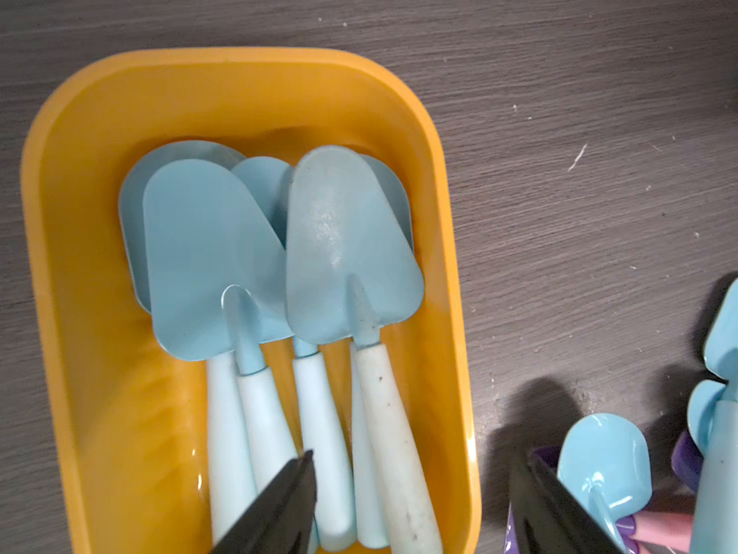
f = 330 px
Tell me the horizontal and vertical moves to align the end effector with the yellow box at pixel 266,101.
left: 0.064 m / up: 0.091 m

Tell me the horizontal and vertical moves to align the end effector with the pale shovel handle at pixel 233,494.
left: 0.087 m / down: 0.073 m

How far ahead along the tool axis is the yellow box from the TCP?
around 0.110 m

How far does the arm still need to advance before the fingertips are even with the pale shovel handle at pixel 233,494?
around 0.044 m

